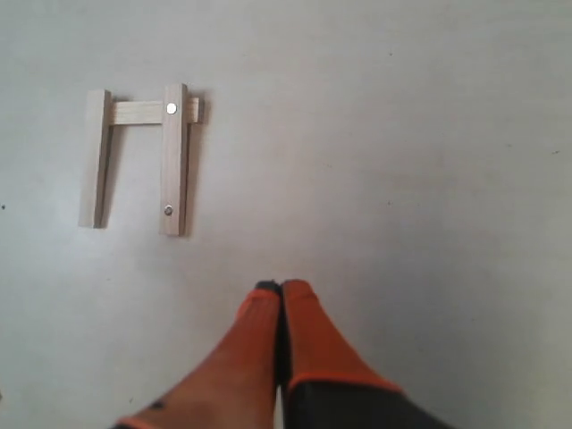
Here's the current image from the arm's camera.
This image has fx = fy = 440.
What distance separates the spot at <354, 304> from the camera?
About 261 millimeters
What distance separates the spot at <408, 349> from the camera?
About 245 millimeters
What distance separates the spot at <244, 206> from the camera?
About 298 millimeters
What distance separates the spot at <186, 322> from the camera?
About 305 millimeters
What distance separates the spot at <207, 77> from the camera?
About 324 millimeters
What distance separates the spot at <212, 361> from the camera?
About 77 millimeters
